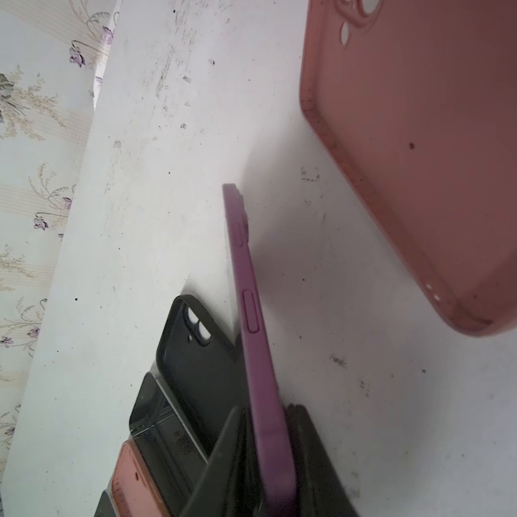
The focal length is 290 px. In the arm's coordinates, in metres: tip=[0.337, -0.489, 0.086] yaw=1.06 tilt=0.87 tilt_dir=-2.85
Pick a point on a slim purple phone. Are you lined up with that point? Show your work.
Slim purple phone: at (250, 291)
Where the gripper would land if lowered vertically: (359, 370)
Offset right in the image ≈ -0.006 m
Offset up in the image ≈ 0.040 m
Image right, in the arm's axes = (cos(yaw), sin(yaw)) = (cos(1.06), sin(1.06)) = (0.489, 0.872)
Image up, in the arm's axes = (-sin(yaw), cos(yaw)) = (-0.872, 0.489)
Move = offset right × image right + offset up × image up = -0.006 × (0.489, 0.872) + 0.040 × (-0.872, 0.489) = (-0.038, 0.014) m
Target = tip + move = (0.337, -0.489) + (-0.038, 0.014) = (0.299, -0.475) m
Length of the move = √((-0.038)² + 0.014²) = 0.040 m
Lined up (within 0.02 m)? 0.040 ≥ 0.02, so no
